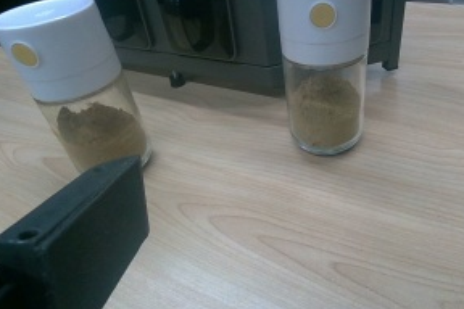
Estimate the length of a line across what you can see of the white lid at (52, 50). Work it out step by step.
Physical span ≈ 5.6 cm
Endpoints: (15, 66), (105, 28)
Span in pixels = sqrt((105 - 15)^2 + (66 - 28)^2) = 98 px
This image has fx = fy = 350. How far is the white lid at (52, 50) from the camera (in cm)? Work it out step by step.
Distance = focal length * physical span / span in pixels = 350 * 5.6 / 98 = 20.0 cm
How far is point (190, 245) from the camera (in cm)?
21.6
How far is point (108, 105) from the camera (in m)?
0.234
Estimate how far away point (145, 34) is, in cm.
36.4
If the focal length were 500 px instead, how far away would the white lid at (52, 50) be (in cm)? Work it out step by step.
Distance = focal length * physical span / span in pixels = 500 * 5.6 / 98 = 28.6 cm
